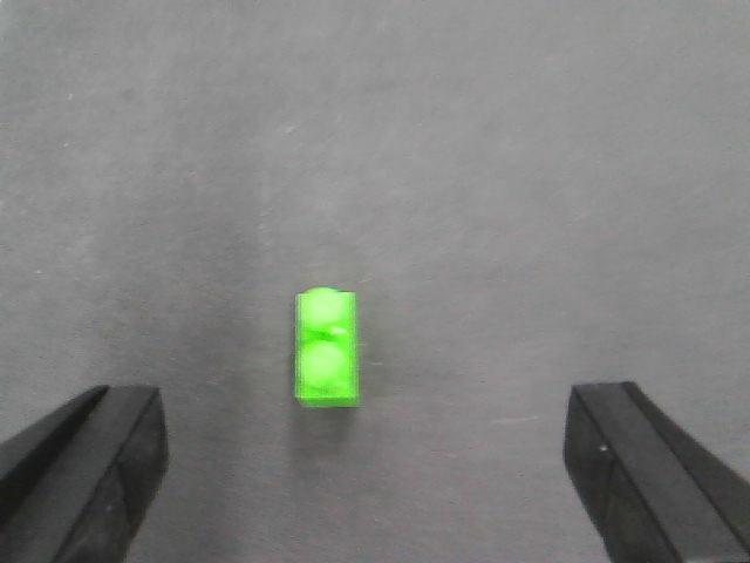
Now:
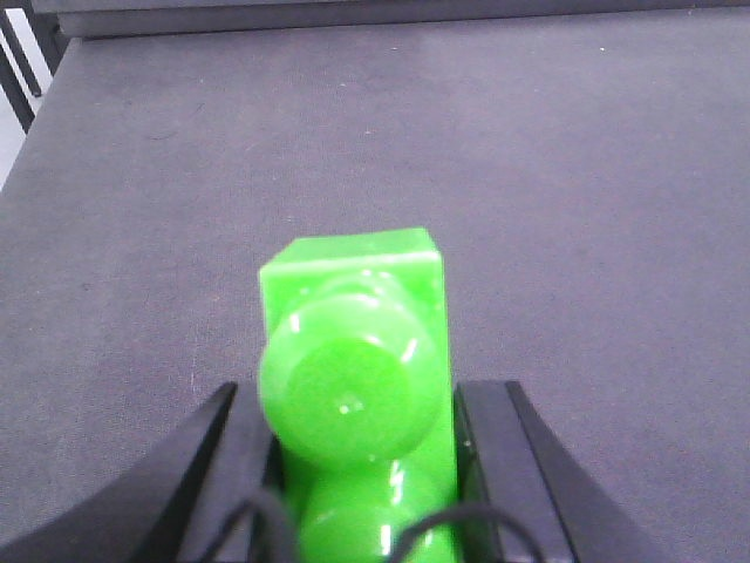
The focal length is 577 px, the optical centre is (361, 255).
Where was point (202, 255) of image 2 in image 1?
[258, 65]
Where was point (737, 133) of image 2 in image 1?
out of view
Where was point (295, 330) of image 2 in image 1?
moved
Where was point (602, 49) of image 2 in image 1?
out of view
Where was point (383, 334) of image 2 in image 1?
moved
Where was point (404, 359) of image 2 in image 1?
moved
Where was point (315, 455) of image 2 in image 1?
moved
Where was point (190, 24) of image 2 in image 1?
out of view
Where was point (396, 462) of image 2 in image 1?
moved
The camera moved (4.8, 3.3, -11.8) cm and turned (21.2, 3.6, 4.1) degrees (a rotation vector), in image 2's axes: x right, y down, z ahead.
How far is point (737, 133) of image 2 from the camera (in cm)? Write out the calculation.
Same point in image 1: out of view, so can't triangulate
Depth ≈ 74.1 cm
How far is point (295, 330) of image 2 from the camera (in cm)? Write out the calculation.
Same point in image 1: it moved, so can't triangulate
Depth ≈ 9.2 cm
